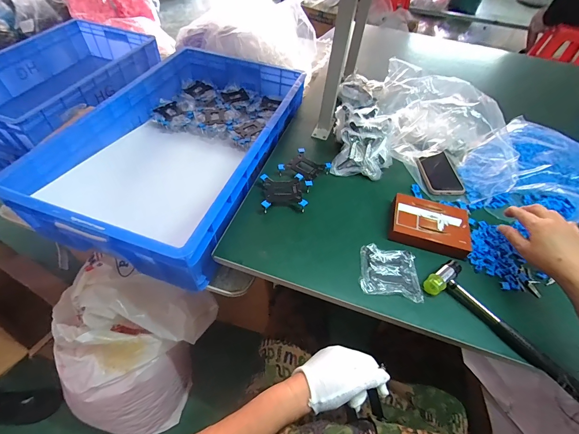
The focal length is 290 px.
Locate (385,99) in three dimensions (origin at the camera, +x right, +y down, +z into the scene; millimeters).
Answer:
(267, -329, 814)

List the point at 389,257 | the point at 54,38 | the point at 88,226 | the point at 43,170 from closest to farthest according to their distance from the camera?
the point at 88,226 < the point at 389,257 < the point at 43,170 < the point at 54,38

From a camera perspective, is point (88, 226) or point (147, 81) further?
point (147, 81)

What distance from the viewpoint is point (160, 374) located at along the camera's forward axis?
2.802ft

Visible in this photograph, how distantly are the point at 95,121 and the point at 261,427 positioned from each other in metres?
0.716

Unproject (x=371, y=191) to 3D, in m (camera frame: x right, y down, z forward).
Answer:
(0.182, -0.056, 0.642)

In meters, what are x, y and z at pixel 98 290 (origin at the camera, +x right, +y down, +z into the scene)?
(-0.446, 0.171, 0.678)

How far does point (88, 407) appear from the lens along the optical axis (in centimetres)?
77.6

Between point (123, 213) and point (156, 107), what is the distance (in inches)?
12.63

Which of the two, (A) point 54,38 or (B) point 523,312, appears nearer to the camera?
(B) point 523,312

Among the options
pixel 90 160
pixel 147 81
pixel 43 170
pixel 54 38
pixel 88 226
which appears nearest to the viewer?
pixel 88 226

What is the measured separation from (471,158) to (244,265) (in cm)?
60.6

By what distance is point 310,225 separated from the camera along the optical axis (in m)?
0.570

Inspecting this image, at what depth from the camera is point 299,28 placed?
3.390 feet

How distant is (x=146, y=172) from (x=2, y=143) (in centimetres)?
57.4

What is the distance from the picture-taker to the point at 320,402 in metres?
0.359

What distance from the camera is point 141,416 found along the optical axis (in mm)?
862

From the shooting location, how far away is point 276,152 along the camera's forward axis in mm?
848

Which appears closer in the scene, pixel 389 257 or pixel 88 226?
pixel 88 226

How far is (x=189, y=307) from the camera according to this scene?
77.5cm

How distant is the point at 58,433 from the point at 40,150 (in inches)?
36.97

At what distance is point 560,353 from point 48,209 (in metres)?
0.851

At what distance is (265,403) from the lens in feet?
1.191
